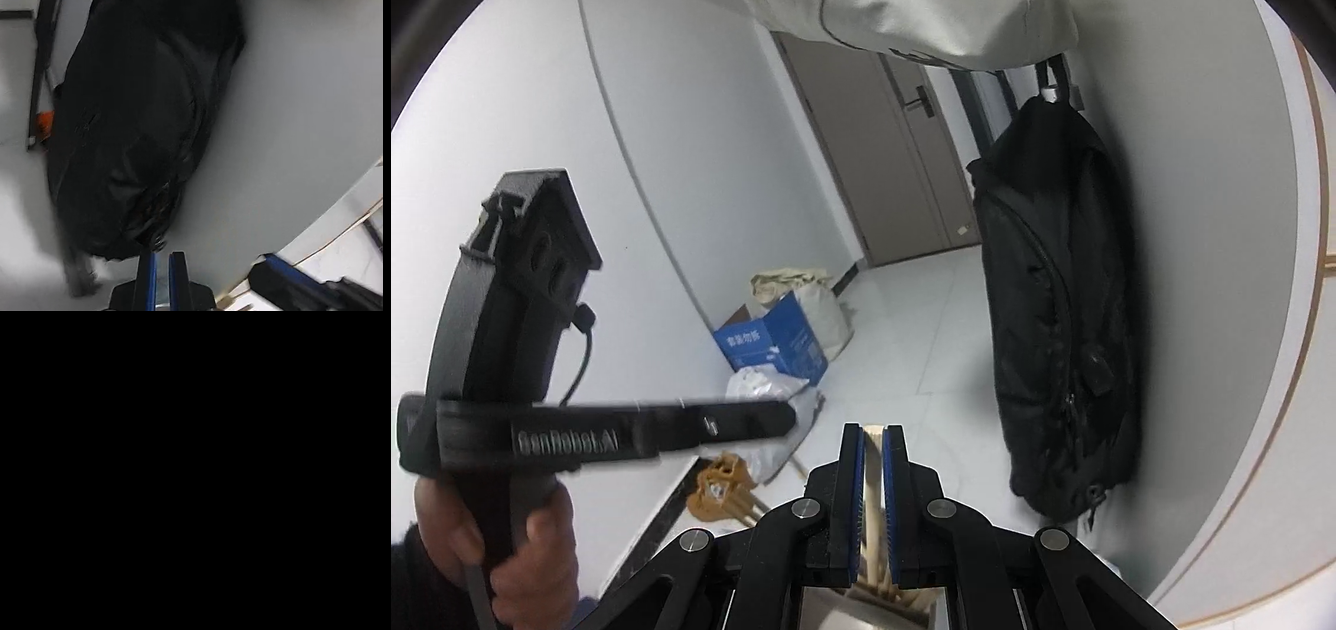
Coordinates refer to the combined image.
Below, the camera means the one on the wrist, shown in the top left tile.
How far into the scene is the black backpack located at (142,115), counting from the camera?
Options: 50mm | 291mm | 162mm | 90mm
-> 291mm
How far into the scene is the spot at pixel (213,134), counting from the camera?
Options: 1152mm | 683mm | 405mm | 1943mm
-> 405mm
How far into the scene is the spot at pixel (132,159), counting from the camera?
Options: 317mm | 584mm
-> 317mm
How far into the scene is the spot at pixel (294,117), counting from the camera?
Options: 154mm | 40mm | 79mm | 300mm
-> 300mm
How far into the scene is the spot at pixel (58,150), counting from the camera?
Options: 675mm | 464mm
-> 464mm
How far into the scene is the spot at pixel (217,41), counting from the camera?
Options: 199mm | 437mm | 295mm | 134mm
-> 295mm
